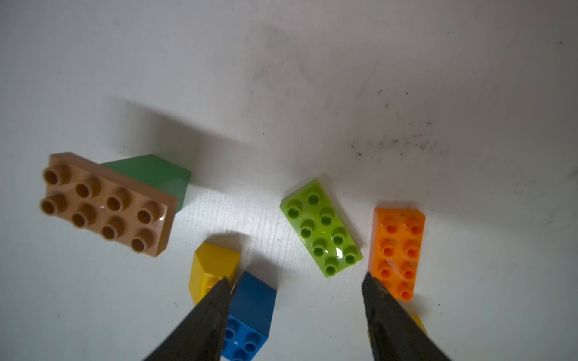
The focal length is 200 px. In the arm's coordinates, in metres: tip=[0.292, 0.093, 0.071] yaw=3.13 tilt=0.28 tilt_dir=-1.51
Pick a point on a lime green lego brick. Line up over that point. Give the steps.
Lime green lego brick: pixel (308, 208)
Going straight down, the gripper lands at: (295, 231)
Error right in the picture ≈ 0.010 m
Error up in the picture ≈ 0.021 m
Picture right, in the arm's axes = (cos(yaw), sin(yaw)) = (cos(3.13), sin(3.13)) = (-1.000, 0.012)
Picture up, in the arm's axes = (-sin(yaw), cos(yaw)) = (-0.012, -1.000)
Move = error right × picture right + error up × picture up = 0.010 × (-1.000, 0.012) + 0.021 × (-0.012, -1.000) = (-0.010, -0.021) m
Goal = tip + move = (0.292, 0.093) + (-0.010, -0.021) = (0.282, 0.072) m
Distance to move = √((-0.010)² + (-0.021)²) = 0.023 m
Lined up before moving (within 0.02 m)? 0.023 ≥ 0.02, so no
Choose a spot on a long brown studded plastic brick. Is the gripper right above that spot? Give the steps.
Long brown studded plastic brick: pixel (107, 203)
Going straight down, the gripper lands at: (295, 231)
Error right in the picture ≈ -0.092 m
Error up in the picture ≈ 0.036 m
Picture right, in the arm's axes = (cos(yaw), sin(yaw)) = (cos(3.13), sin(3.13)) = (-1.000, 0.012)
Picture up, in the arm's axes = (-sin(yaw), cos(yaw)) = (-0.012, -1.000)
Move = error right × picture right + error up × picture up = -0.092 × (-1.000, 0.012) + 0.036 × (-0.012, -1.000) = (0.092, -0.037) m
Goal = tip + move = (0.292, 0.093) + (0.092, -0.037) = (0.384, 0.056) m
Distance to move = √(0.092² + (-0.037)²) = 0.099 m
Lined up (within 0.02 m)? 0.099 ≥ 0.02, so no
